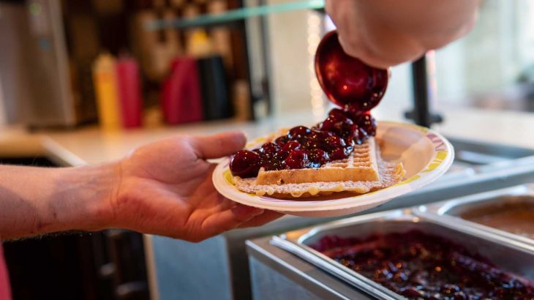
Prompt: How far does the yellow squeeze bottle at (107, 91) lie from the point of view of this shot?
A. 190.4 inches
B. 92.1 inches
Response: B

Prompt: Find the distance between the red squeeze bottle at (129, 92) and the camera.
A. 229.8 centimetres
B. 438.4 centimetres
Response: A

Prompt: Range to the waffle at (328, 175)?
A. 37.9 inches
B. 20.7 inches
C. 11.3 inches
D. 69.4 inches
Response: A

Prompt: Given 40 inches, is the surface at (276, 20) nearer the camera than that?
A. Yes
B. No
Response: B

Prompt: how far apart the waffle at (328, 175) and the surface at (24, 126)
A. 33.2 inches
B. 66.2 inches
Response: B

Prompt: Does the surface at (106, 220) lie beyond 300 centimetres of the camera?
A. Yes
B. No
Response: B

